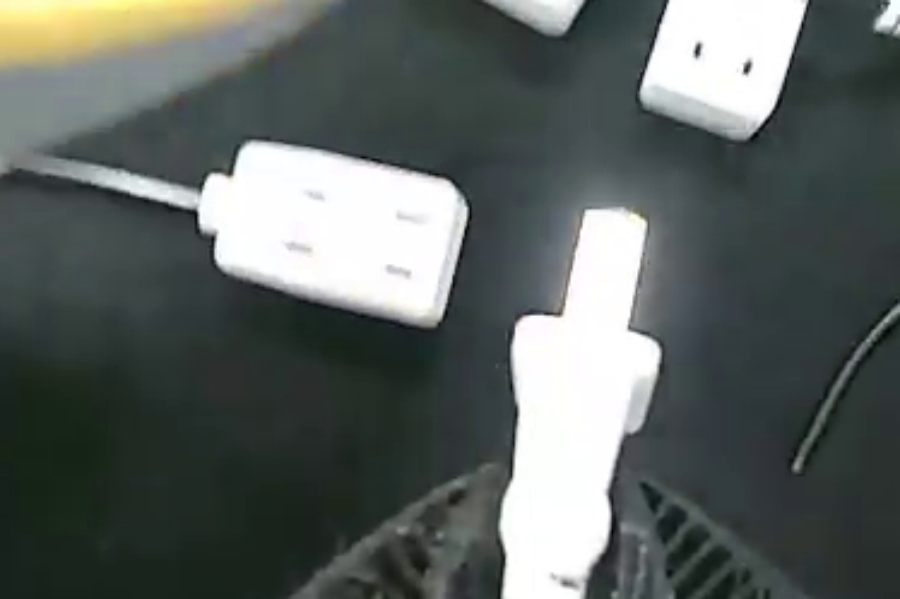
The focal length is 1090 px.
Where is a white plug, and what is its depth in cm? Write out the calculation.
Pixel: (306, 222)
Endpoints: (203, 197), (456, 258)
Apparent size = sqrt((456 - 203)^2 + (258 - 197)^2) = 260 px
Physical size: about 5.7 cm
Depth = focal length * physical size / apparent size = 1090 * 5.7 / 260 = 23.9 cm
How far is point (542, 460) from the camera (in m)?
0.117
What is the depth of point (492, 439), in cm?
25.6
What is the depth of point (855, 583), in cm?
26.1
